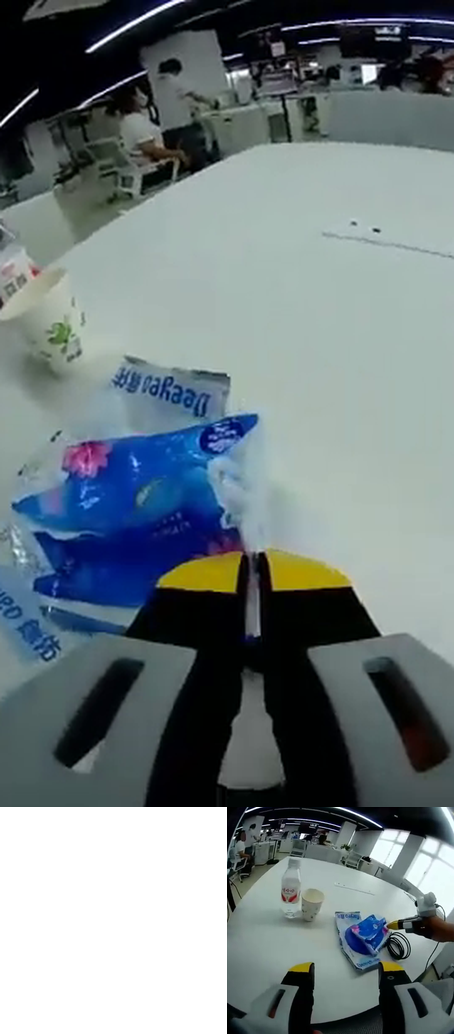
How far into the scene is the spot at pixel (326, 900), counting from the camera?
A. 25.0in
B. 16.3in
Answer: B
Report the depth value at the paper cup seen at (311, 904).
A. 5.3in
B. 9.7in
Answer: B
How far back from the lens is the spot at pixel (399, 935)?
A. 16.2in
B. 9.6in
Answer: A
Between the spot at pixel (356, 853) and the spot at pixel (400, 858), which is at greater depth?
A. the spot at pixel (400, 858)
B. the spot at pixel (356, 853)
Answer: B
